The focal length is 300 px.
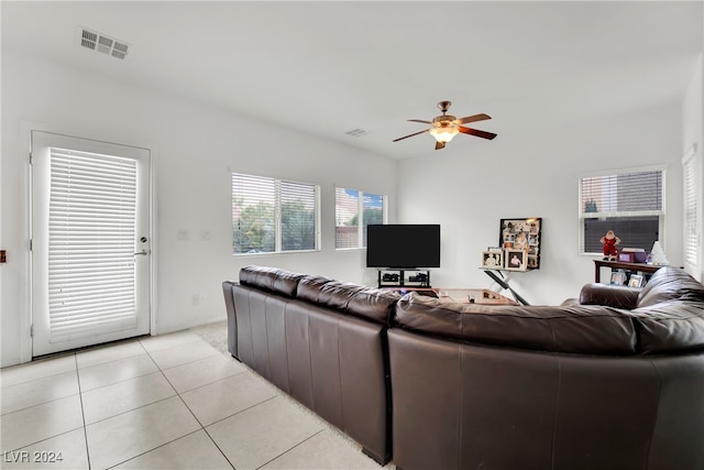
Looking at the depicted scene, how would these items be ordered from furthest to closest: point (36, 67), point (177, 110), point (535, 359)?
point (177, 110), point (36, 67), point (535, 359)

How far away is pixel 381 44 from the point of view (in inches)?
98.3

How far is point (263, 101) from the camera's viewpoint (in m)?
3.62

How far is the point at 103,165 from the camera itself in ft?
10.1

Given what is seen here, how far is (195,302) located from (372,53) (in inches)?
131

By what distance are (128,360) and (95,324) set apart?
650mm

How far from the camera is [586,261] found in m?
4.21

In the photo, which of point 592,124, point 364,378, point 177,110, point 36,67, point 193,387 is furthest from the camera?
point 592,124

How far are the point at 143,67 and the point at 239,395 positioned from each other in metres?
3.04

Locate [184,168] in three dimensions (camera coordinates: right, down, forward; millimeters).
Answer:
(-1974, -776, 3574)

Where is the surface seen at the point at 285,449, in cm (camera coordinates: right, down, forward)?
(-36, 115, 163)

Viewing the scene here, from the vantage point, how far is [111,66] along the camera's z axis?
9.33 ft

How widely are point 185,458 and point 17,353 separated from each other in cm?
232

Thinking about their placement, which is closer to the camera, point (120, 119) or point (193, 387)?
point (193, 387)

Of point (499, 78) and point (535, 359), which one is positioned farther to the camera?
point (499, 78)

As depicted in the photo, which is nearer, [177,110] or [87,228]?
[87,228]

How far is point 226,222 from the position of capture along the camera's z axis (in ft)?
12.9

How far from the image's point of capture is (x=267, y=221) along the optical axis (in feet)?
14.6

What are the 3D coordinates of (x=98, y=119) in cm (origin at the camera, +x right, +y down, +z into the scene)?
(-253, -115, 303)

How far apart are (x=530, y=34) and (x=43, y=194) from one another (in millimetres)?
4351

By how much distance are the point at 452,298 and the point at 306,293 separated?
202 centimetres

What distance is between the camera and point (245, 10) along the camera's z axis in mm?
2135

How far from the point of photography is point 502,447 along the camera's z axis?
45.7 inches
